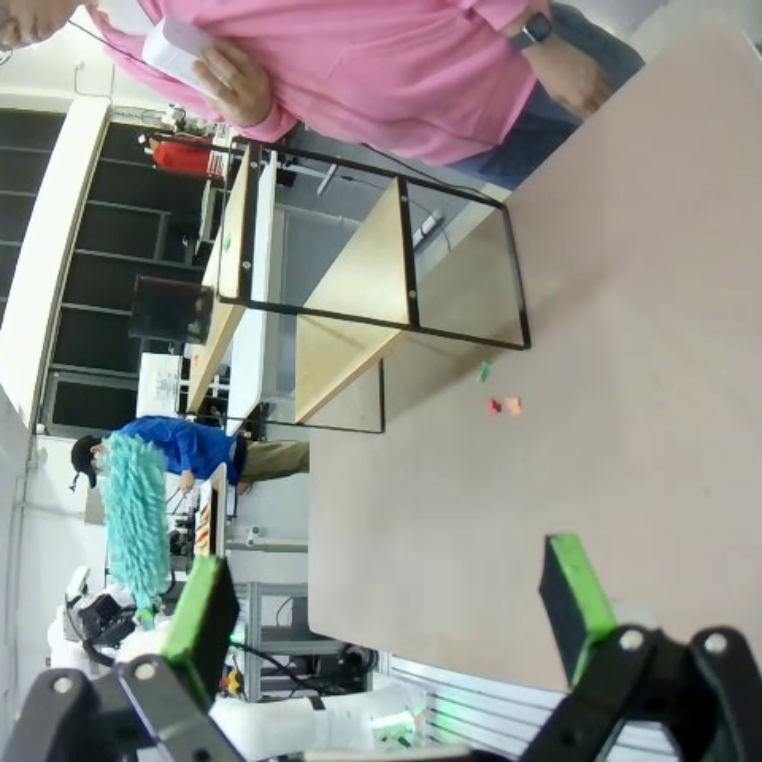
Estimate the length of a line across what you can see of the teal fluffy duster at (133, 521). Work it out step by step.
Real span ≈ 8.6 cm
Edges: (107, 523), (168, 519)
Span in pixels = sqrt((168 - 107)^2 + (523 - 519)^2) = 61 px
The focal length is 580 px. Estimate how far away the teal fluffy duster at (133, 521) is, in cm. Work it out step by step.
Depth = focal length * real span / span in pixels = 580 * 8.6 / 61 = 81.8 cm
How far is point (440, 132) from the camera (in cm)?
74.5
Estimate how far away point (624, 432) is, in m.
0.477
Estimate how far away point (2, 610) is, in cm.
429.9
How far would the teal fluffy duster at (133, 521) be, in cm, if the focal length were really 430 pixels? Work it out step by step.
Depth = focal length * real span / span in pixels = 430 * 8.6 / 61 = 60.6 cm
